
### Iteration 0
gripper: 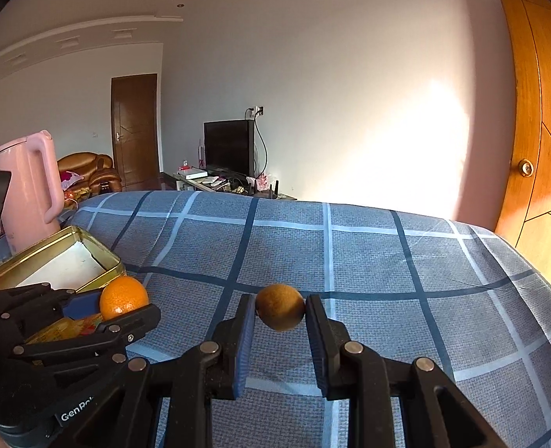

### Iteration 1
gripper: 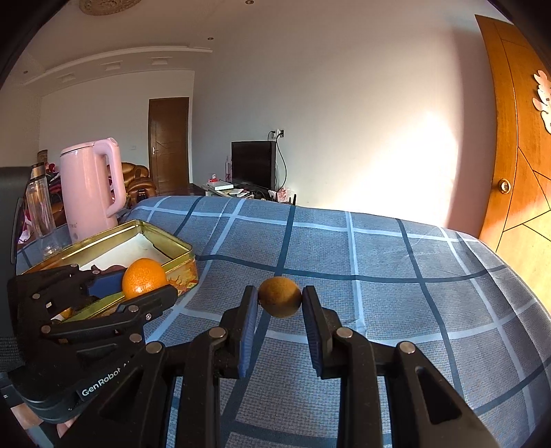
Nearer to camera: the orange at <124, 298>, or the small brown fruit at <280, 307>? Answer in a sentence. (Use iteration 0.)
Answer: Of the orange at <124, 298> and the small brown fruit at <280, 307>, the lower depth value goes to the small brown fruit.
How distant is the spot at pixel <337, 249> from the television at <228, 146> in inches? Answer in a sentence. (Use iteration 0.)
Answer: The television at <228, 146> and the spot at pixel <337, 249> sit about 70.4 in from each other.
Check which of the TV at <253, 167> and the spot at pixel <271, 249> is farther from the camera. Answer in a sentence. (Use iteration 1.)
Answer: Of the TV at <253, 167> and the spot at pixel <271, 249>, the more distant from the viewpoint is the TV at <253, 167>.
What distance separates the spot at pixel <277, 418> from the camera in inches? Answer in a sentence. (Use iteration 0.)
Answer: The depth at the spot at pixel <277, 418> is 4.9 in.
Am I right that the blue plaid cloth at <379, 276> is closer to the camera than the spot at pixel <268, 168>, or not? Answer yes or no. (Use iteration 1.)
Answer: yes
